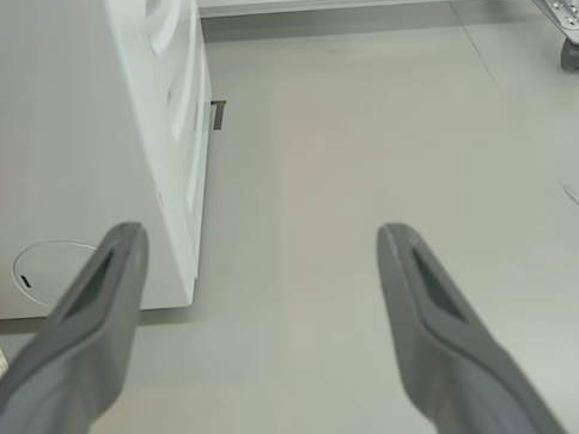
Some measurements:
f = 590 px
closer one? the washing machine located at (71, 57) / the caster located at (576, 50)
washing machine

distance from the washing machine located at (71, 57) to the caster located at (576, 50)? (Unit: cm) No need to be exact. Leave out the unit.
81

Check: point (182, 319) nearer than 37 centimeters to camera? (Y/N)
N

So is point (233, 195) further from the camera than 100 centimeters, would you say? (Y/N)
N

Depth of point (524, 341) from the viewer? (Unit: cm) No need to be exact. Leave out the unit.
59

